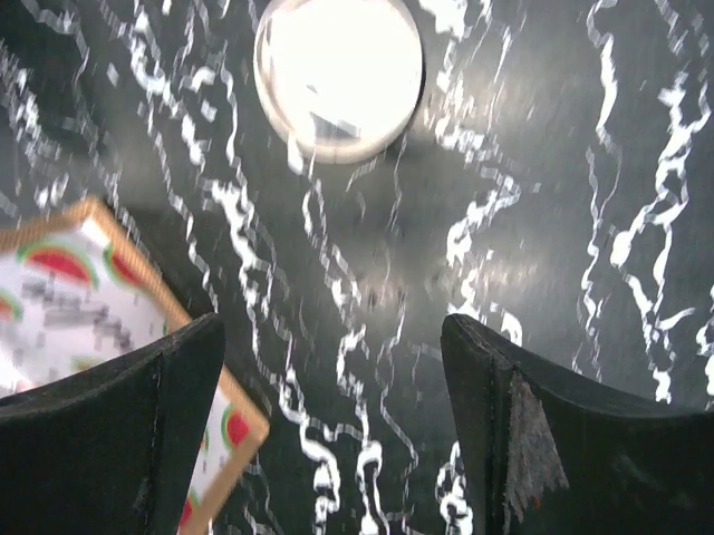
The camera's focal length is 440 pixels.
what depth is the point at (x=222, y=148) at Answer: It's roughly 29.7cm from the lens.
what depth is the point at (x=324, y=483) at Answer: It's roughly 36.7cm from the lens.
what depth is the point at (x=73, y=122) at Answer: It's roughly 30.3cm from the lens.
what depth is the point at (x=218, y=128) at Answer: It's roughly 29.4cm from the lens.
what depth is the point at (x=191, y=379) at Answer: It's roughly 11.8cm from the lens.
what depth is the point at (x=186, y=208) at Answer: It's roughly 31.2cm from the lens.
